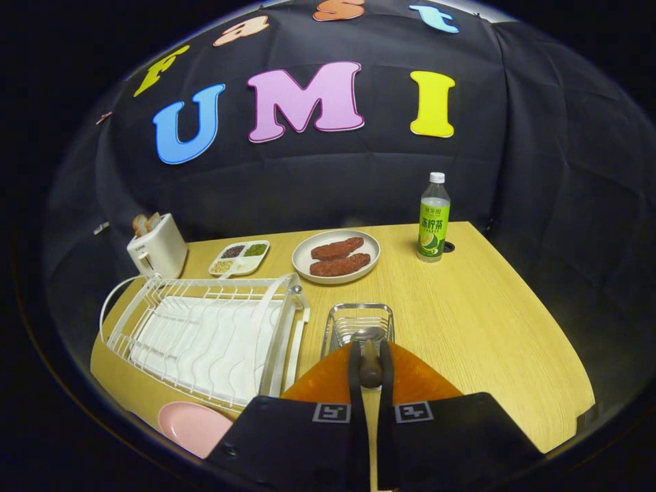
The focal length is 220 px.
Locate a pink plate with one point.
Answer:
(193, 425)

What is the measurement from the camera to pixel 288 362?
0.27 metres

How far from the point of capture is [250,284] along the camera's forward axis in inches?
14.01

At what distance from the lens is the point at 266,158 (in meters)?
0.63

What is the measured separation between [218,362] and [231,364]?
1.06 inches

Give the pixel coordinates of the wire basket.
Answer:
[359, 320]

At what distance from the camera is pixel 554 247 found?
46.5 centimetres

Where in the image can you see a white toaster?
[157, 249]

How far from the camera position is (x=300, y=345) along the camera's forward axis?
0.30m

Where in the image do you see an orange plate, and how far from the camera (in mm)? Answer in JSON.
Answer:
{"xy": [421, 379], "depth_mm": 80}

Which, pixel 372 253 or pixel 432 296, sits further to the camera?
pixel 372 253

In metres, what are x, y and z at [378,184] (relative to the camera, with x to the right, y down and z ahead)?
(0.150, -0.224, 0.665)

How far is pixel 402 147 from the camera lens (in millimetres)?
600

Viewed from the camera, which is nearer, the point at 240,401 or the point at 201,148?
the point at 240,401

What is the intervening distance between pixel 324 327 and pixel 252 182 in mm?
556

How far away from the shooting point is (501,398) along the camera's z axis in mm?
144

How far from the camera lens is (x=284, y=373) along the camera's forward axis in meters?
0.25

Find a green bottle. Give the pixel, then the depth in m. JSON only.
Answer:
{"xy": [434, 219], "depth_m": 0.394}

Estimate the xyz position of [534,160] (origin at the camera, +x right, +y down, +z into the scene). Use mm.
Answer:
(682, -364, 465)

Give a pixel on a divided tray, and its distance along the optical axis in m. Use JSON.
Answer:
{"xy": [240, 258], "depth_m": 0.564}

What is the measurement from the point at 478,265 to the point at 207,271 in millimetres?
670

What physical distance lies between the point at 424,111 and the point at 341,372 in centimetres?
75.5

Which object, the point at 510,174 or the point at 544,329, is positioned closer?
the point at 544,329
